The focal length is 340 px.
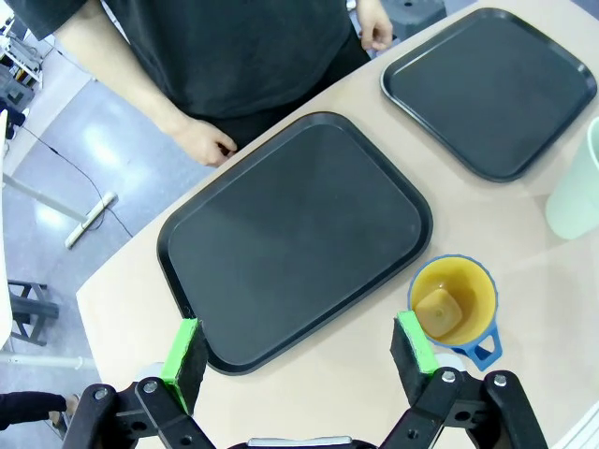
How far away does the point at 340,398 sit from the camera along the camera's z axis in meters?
0.358

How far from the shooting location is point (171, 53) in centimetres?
39.6

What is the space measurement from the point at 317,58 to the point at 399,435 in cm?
53.0

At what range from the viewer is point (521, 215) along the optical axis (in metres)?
0.364

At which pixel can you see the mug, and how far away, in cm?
(451,303), 35.2 cm

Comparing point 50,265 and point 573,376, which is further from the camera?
point 50,265

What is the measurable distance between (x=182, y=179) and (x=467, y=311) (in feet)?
5.291

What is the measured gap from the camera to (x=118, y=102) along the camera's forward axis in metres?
2.141

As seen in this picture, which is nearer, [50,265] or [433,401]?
[433,401]

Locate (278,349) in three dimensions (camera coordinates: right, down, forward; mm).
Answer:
(-24, 142, 385)

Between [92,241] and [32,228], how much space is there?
86.2 centimetres

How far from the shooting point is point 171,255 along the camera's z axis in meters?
0.481

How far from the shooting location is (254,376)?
39.3cm

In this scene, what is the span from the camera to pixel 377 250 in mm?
400

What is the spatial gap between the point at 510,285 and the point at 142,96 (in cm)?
57.1

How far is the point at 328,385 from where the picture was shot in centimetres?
36.7

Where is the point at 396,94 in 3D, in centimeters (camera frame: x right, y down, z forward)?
(14.6, -20.5, 46.8)
